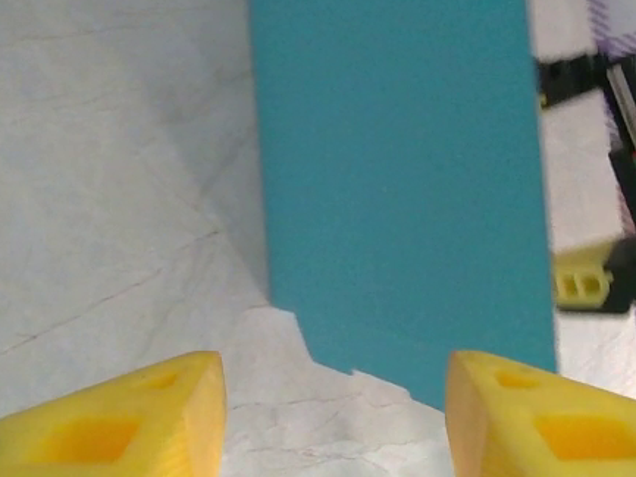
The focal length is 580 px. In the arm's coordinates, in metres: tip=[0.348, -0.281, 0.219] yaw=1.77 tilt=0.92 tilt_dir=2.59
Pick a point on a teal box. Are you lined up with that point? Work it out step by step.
Teal box: pixel (395, 74)
Going straight down, the gripper lands at: (15, 312)
Error right in the picture: about 0.091 m
Error up in the picture: about 0.088 m
Picture right, in the arm's axes = (cos(yaw), sin(yaw)) = (cos(1.77), sin(1.77)) = (-0.198, 0.980)
Picture up, in the arm's axes = (-sin(yaw), cos(yaw)) = (-0.980, -0.198)
Move = error right * picture right + error up * picture up = 0.091 * (-0.198, 0.980) + 0.088 * (-0.980, -0.198) = (-0.104, 0.072) m
New position = tip + move = (0.348, -0.281) + (-0.104, 0.072) = (0.244, -0.209) m
Length of the move = sqrt((-0.104)^2 + 0.072^2) = 0.126 m
Lined up (within 0.02 m)? 0.126 >= 0.02, so no
